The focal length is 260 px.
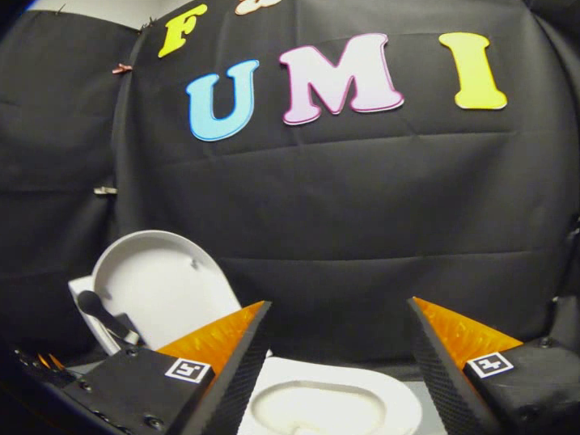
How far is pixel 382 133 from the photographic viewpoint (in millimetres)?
662

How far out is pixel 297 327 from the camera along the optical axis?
2.736ft

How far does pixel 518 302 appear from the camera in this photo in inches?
20.43

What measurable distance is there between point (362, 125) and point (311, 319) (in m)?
0.71

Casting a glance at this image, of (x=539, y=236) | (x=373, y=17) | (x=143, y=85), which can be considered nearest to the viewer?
(x=539, y=236)

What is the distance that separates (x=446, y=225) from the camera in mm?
610

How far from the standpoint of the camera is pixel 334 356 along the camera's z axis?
78.8 cm

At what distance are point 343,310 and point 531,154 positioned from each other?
2.520 feet

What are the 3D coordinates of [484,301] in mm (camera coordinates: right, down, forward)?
(531, 292, 569)

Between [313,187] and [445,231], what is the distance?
39.9cm

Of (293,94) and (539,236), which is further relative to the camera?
(293,94)

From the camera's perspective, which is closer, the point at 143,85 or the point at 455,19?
the point at 455,19

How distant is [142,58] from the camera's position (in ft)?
3.95

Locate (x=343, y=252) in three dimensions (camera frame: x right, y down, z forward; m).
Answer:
(0.150, 0.117, 0.741)

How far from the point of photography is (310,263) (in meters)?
0.79

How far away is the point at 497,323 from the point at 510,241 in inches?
11.70

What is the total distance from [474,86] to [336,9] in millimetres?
616

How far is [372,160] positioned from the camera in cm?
68.1

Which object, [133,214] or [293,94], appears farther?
[133,214]

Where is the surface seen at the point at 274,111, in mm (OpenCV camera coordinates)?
(-62, -390, 802)

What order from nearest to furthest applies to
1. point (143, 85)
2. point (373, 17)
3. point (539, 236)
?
1. point (539, 236)
2. point (373, 17)
3. point (143, 85)

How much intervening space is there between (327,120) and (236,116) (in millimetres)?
347

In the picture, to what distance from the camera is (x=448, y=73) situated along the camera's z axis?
55.3 cm
